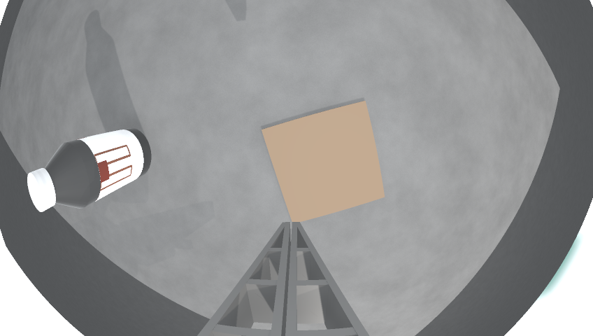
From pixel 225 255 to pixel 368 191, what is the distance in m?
0.177

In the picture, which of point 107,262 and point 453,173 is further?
point 107,262

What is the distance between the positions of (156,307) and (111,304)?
2.313ft

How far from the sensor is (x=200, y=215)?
0.735 ft

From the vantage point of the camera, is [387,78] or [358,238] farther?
[358,238]

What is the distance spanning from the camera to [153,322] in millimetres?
1256

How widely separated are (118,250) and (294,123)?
31.9cm

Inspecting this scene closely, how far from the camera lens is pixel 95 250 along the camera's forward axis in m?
1.072

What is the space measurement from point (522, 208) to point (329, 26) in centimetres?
189.4

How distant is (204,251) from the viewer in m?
0.237

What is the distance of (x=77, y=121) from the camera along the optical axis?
0.629ft

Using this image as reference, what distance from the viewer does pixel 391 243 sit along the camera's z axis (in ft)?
0.772

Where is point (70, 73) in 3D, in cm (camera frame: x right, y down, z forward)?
(-32.0, -13.4, 17.3)

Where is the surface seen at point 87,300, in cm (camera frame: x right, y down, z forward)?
(-226.4, 143.3, 128.7)

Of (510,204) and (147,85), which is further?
(510,204)

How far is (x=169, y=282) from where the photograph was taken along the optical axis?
254mm

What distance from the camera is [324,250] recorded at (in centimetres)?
23.6

